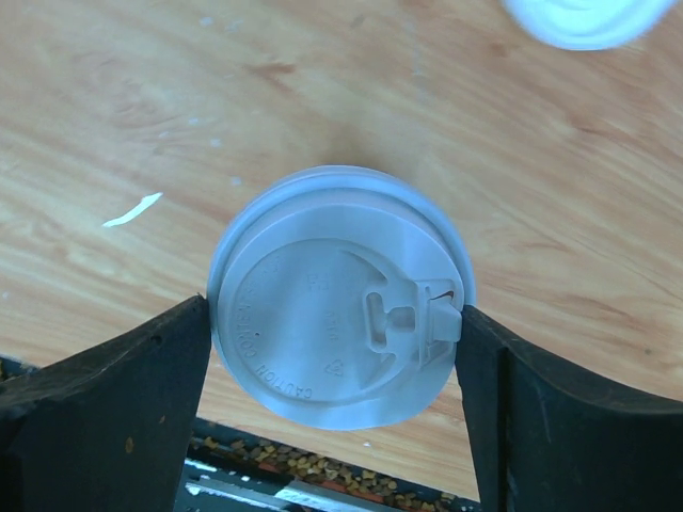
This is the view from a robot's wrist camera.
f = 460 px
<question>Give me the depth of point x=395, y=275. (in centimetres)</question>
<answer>About 13.3 cm</answer>
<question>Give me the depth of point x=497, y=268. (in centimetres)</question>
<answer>About 26.3 cm</answer>
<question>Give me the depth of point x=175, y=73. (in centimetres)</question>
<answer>About 21.6 cm</answer>
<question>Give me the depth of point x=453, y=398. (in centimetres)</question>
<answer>About 29.3 cm</answer>
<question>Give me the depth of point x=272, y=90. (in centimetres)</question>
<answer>About 22.2 cm</answer>
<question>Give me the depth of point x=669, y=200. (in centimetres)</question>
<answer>About 25.7 cm</answer>
